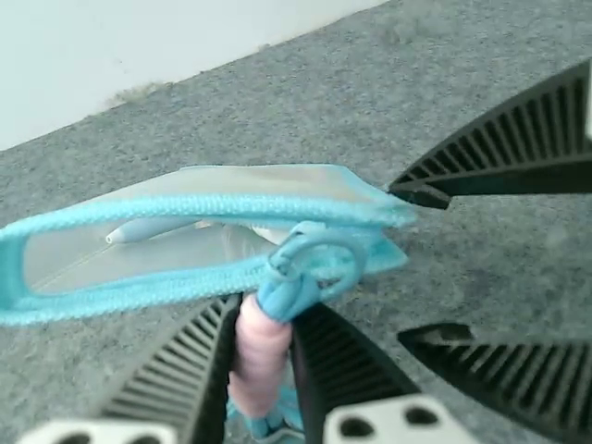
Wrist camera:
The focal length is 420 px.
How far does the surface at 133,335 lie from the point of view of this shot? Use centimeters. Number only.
23.6
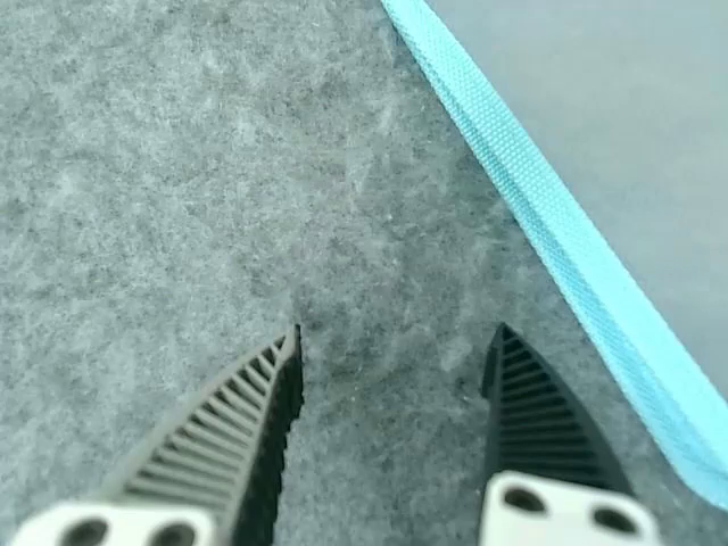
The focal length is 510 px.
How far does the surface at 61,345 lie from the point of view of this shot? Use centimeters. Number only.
15.2
